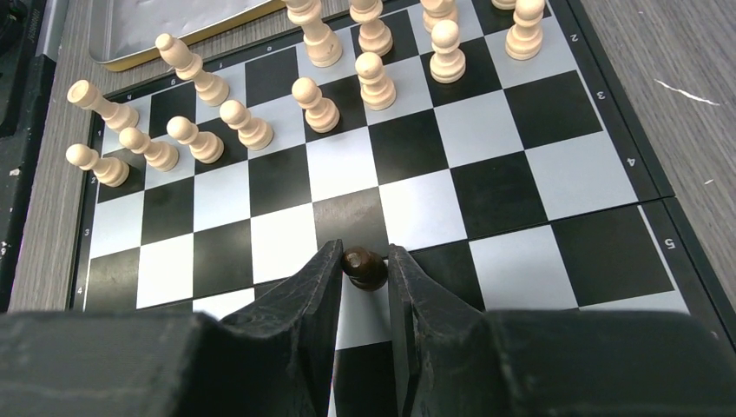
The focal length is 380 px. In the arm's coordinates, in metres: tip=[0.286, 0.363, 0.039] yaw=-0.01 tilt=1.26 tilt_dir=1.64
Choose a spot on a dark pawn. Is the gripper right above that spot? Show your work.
Dark pawn: pixel (364, 267)
Where the gripper would land: (362, 252)
Error right in the picture: about 0.003 m
Error up in the picture: about -0.008 m
Picture right, in the arm's axes = (cos(yaw), sin(yaw)) = (cos(-0.01), sin(-0.01)) = (1.000, -0.010)
Picture up, in the arm's axes = (-sin(yaw), cos(yaw)) = (0.010, 1.000)
Move = error right * picture right + error up * picture up = 0.003 * (1.000, -0.010) + (-0.008) * (0.010, 1.000) = (0.003, -0.008) m
Goal = tip + move = (0.286, 0.363) + (0.003, -0.008) = (0.289, 0.355) m
Distance to move = sqrt(0.003^2 + (-0.008)^2) = 0.009 m
Lined up (within 0.02 m)? 0.009 < 0.02, so yes
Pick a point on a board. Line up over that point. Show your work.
Board: pixel (499, 175)
Where the gripper would land: (362, 252)
Error right in the picture: about 0.057 m
Error up in the picture: about 0.032 m
Picture right, in the arm's axes = (cos(yaw), sin(yaw)) = (cos(-0.01), sin(-0.01)) = (1.000, -0.010)
Picture up, in the arm's axes = (-sin(yaw), cos(yaw)) = (0.010, 1.000)
Move = error right * picture right + error up * picture up = 0.057 * (1.000, -0.010) + 0.032 * (0.010, 1.000) = (0.057, 0.031) m
Goal = tip + move = (0.286, 0.363) + (0.057, 0.031) = (0.343, 0.394) m
Distance to move = sqrt(0.057^2 + 0.031^2) = 0.065 m
Lined up already (within 0.02 m)? 0.065 >= 0.02, so no
